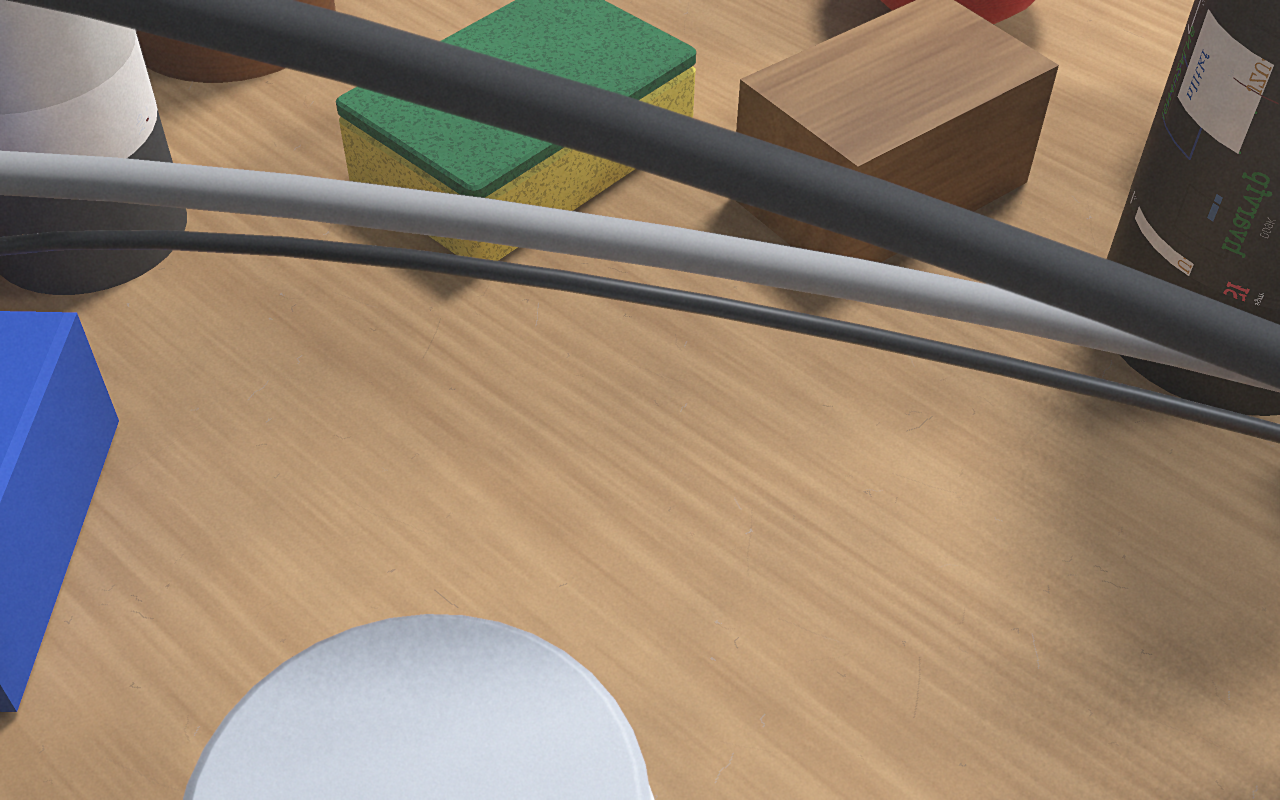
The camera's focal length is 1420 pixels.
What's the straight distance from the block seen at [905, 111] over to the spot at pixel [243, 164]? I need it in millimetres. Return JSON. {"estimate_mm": 214}
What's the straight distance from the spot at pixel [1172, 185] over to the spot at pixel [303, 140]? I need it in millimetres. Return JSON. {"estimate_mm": 274}
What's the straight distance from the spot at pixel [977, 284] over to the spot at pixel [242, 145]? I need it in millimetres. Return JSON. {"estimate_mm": 302}
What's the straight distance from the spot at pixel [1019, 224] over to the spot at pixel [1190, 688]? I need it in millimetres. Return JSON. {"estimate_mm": 168}
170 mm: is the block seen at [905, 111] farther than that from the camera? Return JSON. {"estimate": true}
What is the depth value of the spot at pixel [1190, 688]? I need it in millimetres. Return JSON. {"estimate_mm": 337}
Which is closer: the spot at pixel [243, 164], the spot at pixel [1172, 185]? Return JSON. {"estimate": "spot at pixel [1172, 185]"}
